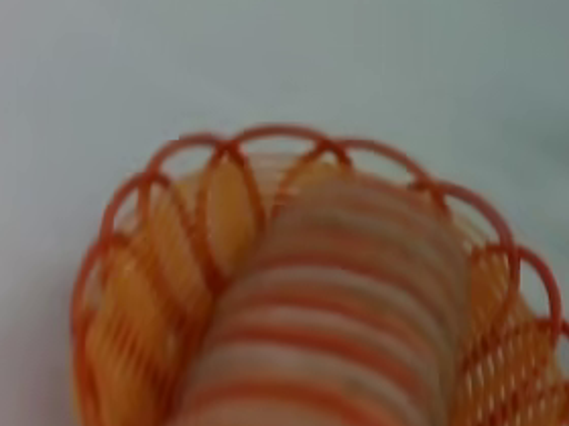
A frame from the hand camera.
Q1. Guess how far pixel [124, 11] is from the lens. Tell me briefly.
A1. About 503 mm from the camera.

Q2. How far is pixel [220, 236] from me, looking through this camera? Tell me briefly.
A2. The depth is 350 mm.

Q3. Need depth of pixel [41, 183] from the camera. Tell me briefly.
A3. I'd say 393 mm.

Q4. what is distance between pixel [393, 136] and pixel [220, 236]
Tell me briefly.
A4. About 154 mm apart.

